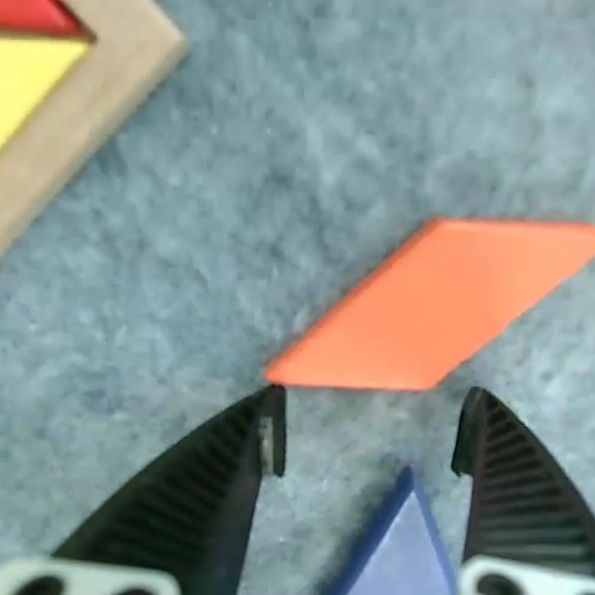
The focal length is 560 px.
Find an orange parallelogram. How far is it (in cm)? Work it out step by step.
Position in the image: (462, 278)
Endpoints: (399, 249), (478, 348)
Span in the image = √((478 − 399)² + (348 − 249)²) = 127 px
Real span ≈ 2.7 cm
Depth = focal length × real span ÷ span in the image = 560 × 2.7 ÷ 127 = 11.9 cm
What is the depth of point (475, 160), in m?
0.109
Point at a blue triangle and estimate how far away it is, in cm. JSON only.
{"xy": [399, 557], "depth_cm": 12.7}
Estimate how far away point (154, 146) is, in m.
0.107
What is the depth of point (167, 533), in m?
0.083
